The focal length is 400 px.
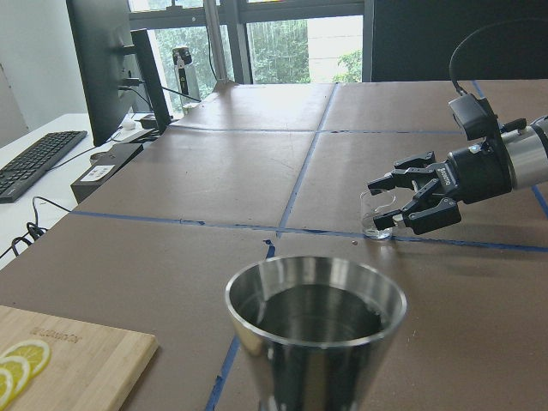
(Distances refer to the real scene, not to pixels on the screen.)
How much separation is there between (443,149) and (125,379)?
0.708 meters

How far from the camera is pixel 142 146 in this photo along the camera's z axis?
41.98 inches

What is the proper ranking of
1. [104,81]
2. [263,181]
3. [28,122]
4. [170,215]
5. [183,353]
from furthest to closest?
[28,122]
[104,81]
[263,181]
[170,215]
[183,353]

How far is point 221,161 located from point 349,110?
1.327 ft

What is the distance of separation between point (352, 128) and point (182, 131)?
43.4cm

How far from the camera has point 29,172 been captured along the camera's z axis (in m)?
1.106

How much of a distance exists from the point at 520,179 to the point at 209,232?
43.9 cm

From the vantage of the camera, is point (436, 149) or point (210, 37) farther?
point (210, 37)

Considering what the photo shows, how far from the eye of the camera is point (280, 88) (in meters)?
1.294

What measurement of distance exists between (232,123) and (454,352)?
801 millimetres

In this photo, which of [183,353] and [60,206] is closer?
[183,353]

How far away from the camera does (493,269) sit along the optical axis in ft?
1.681

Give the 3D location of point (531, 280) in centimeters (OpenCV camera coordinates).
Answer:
(31.9, 9.2, 49.1)

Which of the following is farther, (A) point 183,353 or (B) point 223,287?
(B) point 223,287

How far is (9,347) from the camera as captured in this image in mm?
451

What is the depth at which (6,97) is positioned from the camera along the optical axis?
204.4 cm

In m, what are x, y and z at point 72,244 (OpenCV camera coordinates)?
(-0.326, 0.064, 0.645)

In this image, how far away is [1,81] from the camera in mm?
2002

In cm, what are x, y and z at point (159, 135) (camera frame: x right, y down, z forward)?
(-33.8, -20.7, 117.6)

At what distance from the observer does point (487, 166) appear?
488mm

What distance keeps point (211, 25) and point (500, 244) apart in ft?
3.538

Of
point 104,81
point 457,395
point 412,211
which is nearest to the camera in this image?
point 457,395

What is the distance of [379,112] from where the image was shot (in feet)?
3.359
